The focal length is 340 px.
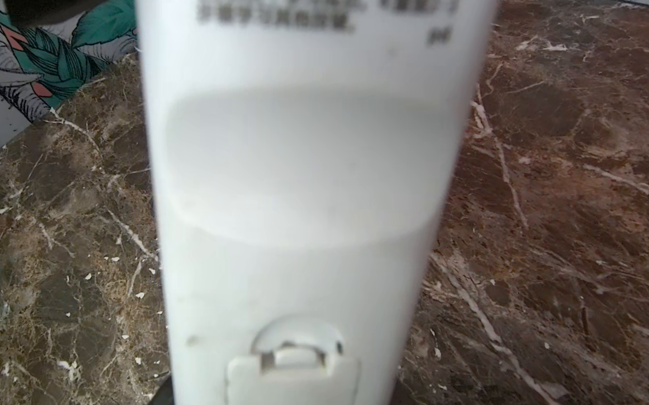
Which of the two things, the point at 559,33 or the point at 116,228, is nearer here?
the point at 116,228

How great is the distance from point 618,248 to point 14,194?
62.6 cm

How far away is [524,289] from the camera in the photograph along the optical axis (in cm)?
26.4

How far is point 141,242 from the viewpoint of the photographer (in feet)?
1.06

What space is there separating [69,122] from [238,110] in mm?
557

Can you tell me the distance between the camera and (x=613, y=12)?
0.39 metres

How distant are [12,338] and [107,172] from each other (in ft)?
0.62

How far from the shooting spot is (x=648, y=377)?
231 millimetres

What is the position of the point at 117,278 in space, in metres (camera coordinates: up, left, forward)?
(-0.071, 0.206, 0.307)

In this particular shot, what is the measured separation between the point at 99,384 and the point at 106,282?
88 mm

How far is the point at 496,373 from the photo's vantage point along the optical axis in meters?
0.24

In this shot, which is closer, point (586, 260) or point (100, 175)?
point (586, 260)

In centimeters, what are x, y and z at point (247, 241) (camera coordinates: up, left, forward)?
(-0.6, 1.2, 4.9)

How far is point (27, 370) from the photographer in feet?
0.89

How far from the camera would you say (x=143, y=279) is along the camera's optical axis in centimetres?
30.3

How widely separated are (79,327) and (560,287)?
1.301ft

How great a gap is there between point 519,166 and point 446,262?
0.11 meters

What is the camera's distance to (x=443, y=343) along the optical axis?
0.25 metres

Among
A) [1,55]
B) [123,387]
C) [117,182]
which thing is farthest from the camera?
[1,55]

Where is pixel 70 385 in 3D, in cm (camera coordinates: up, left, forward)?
(-14.7, 21.8, 25.9)

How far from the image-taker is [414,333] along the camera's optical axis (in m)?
0.26

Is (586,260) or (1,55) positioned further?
(1,55)

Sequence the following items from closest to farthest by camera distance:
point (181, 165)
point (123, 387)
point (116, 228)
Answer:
1. point (181, 165)
2. point (123, 387)
3. point (116, 228)
